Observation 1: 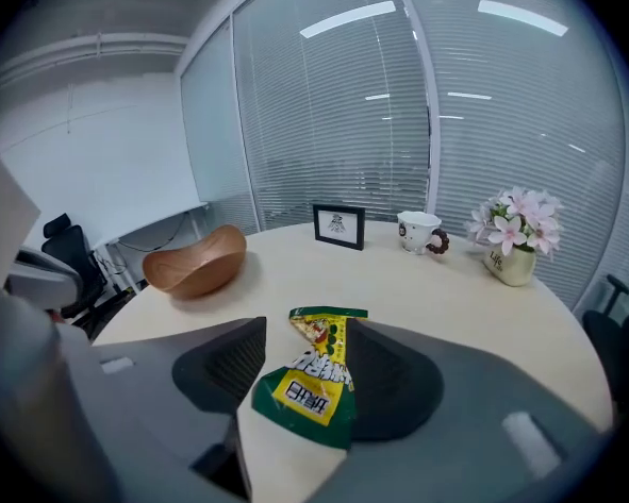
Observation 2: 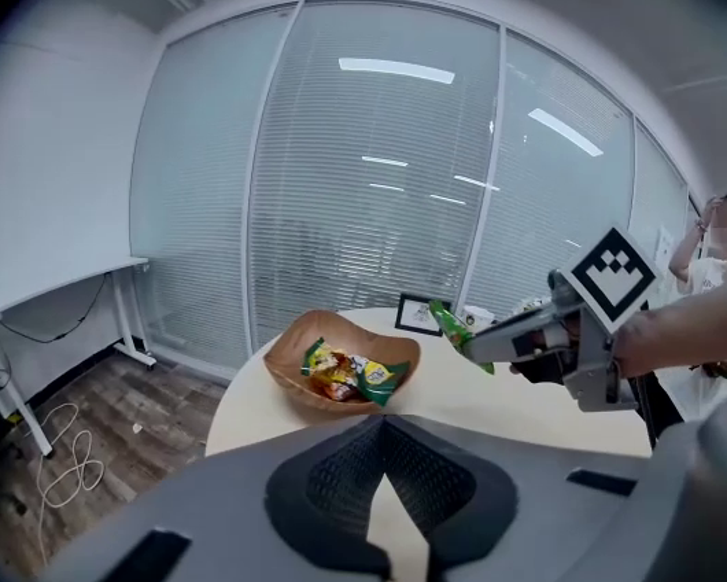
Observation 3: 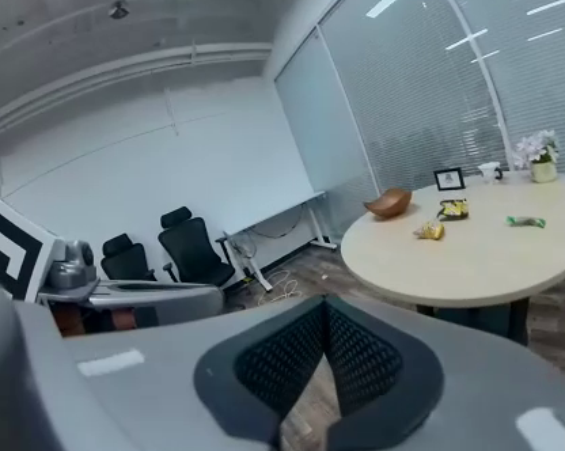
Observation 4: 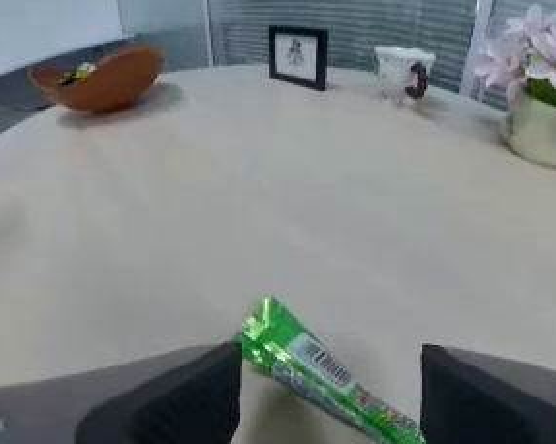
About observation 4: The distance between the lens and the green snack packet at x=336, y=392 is 11.3 cm.
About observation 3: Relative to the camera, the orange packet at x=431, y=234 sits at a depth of 50.9 cm.
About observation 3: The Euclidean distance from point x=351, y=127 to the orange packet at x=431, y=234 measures 146.4 cm.
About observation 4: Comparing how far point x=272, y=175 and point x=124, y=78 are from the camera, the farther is point x=124, y=78.
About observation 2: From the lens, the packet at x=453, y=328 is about 21.3 cm away.
